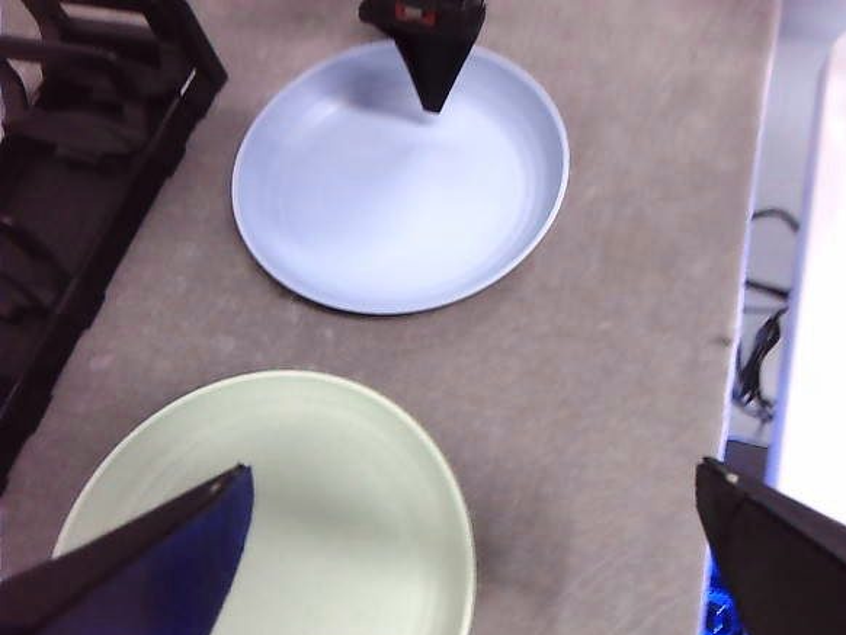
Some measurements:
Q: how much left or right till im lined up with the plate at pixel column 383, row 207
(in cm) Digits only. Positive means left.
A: +5.7
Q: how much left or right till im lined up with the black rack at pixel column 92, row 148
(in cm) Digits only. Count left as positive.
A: +24.8
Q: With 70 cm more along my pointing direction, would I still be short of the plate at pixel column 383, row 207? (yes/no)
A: No.
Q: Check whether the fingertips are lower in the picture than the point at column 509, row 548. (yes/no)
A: No.
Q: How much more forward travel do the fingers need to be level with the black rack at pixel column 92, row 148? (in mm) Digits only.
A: 332
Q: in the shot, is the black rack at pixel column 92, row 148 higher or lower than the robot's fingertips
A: Higher.
